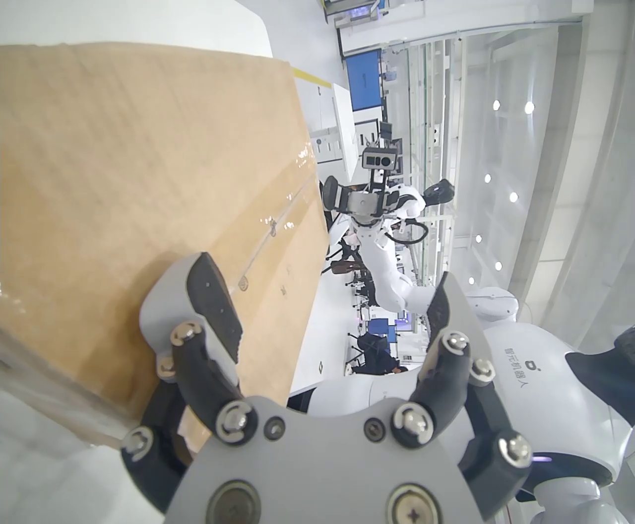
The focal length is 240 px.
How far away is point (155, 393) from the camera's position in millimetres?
76

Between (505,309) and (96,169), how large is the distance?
71.5 cm

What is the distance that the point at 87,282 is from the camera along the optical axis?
0.222ft

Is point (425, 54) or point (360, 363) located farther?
point (425, 54)

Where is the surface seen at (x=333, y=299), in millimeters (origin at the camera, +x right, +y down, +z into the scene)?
(165, 624, 3948)

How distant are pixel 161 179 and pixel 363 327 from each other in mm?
5571

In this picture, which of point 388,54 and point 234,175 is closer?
point 234,175

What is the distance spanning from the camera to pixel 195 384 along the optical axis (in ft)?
0.22

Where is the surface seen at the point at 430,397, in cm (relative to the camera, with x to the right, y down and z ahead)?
(3.0, 3.8, 6.5)

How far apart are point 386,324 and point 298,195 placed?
5.31 meters

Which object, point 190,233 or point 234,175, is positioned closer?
point 190,233

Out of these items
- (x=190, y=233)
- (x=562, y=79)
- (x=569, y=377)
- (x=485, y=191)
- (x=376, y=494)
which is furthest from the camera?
(x=485, y=191)

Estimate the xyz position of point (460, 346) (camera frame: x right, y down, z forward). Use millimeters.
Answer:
(45, 28, 77)

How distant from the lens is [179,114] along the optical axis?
105 mm

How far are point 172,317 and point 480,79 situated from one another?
7.12m

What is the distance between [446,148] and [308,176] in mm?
6669

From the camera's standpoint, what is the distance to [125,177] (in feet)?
0.27

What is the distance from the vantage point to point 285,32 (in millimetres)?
2392

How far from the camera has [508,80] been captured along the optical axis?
4.48 metres

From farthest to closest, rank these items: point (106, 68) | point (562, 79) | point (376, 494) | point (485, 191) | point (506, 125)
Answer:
1. point (485, 191)
2. point (506, 125)
3. point (562, 79)
4. point (106, 68)
5. point (376, 494)

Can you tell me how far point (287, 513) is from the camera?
44 mm

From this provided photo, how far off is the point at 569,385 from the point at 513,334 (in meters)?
0.12

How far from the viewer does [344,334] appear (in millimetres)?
4284
